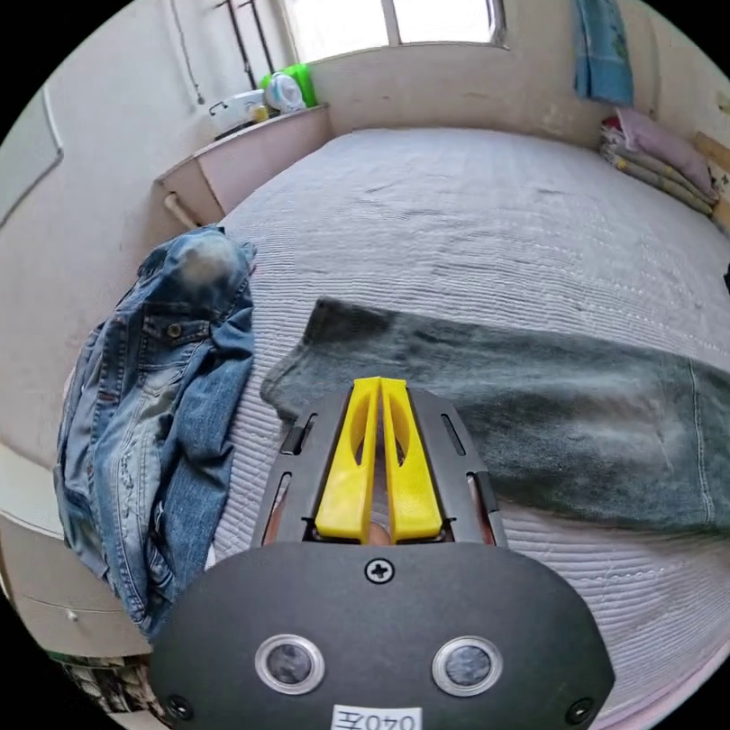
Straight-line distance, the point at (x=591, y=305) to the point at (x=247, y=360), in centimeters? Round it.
I get 53 cm.
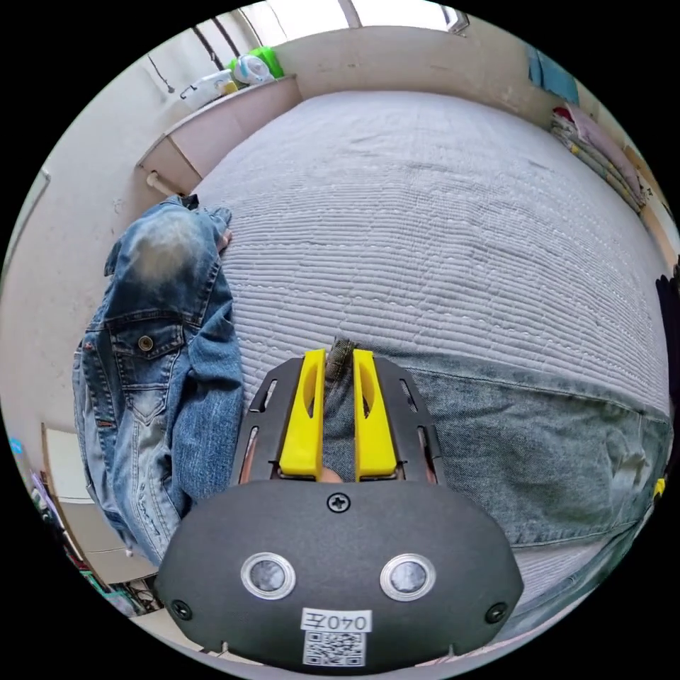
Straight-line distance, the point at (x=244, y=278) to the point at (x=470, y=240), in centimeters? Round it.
I get 32 cm.
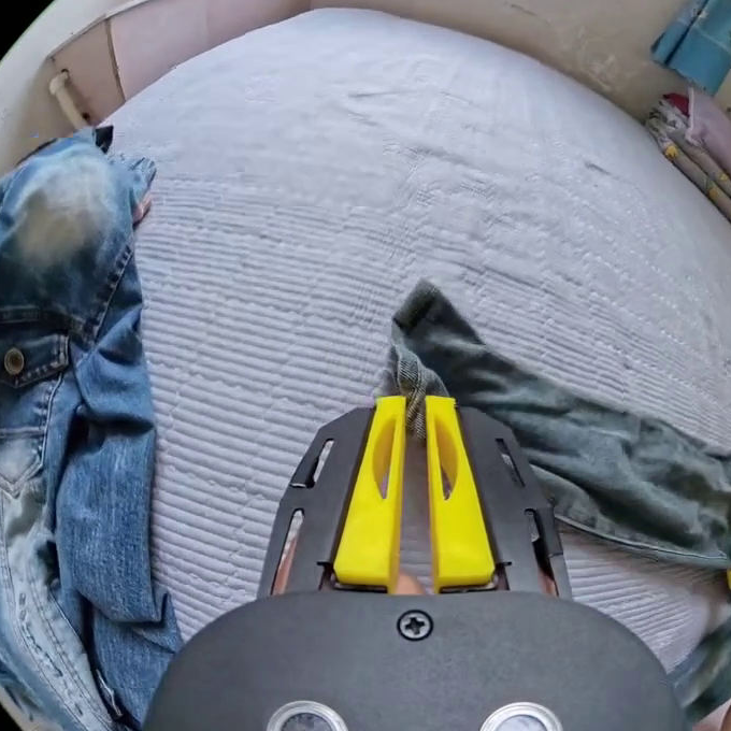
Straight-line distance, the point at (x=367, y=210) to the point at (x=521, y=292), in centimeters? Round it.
I get 20 cm.
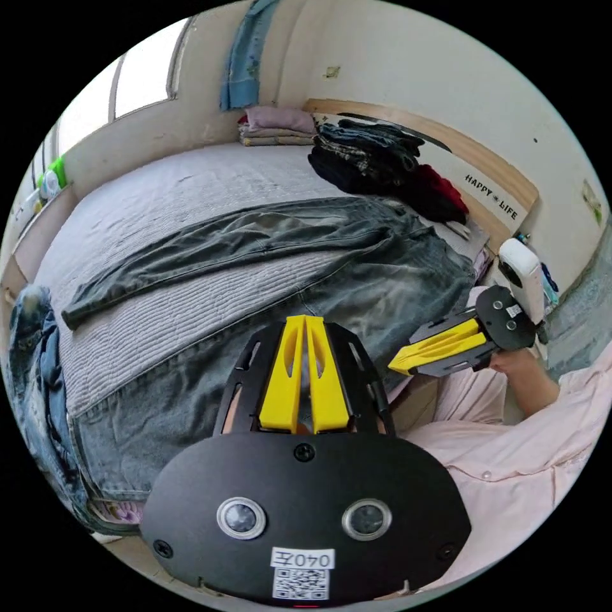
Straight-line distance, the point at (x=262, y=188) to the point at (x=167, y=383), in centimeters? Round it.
I get 70 cm.
